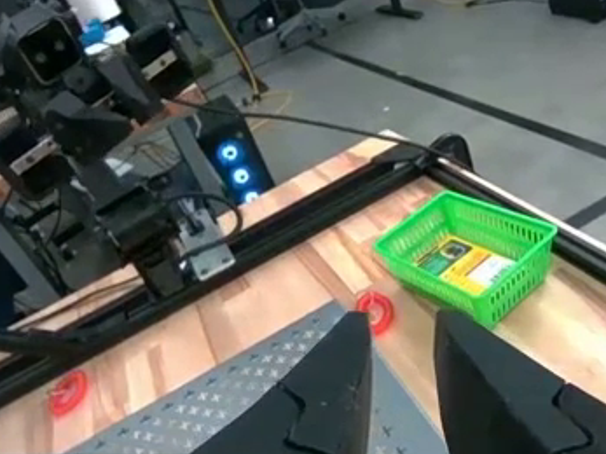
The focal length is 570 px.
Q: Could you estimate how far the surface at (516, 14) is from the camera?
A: The depth is 367.7 cm.
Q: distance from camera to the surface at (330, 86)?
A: The surface at (330, 86) sits about 391.8 cm away.
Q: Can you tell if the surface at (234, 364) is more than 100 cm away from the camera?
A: No.
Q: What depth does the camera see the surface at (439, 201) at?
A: 61.3 cm or so.
